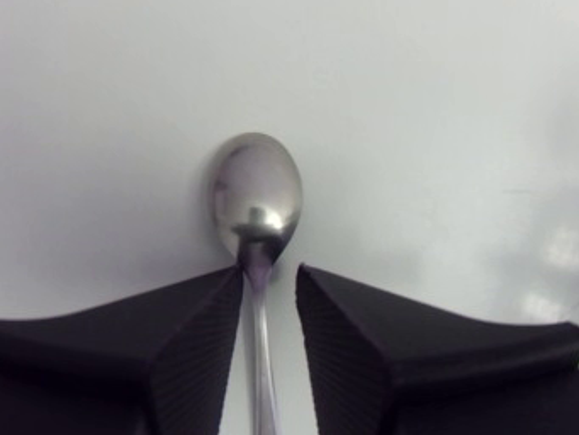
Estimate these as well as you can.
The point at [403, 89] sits 12.2 centimeters from the camera.
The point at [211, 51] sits 12.0 centimeters from the camera.
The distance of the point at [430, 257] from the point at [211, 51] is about 10.3 centimeters.
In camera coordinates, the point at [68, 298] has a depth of 12.5 centimeters.
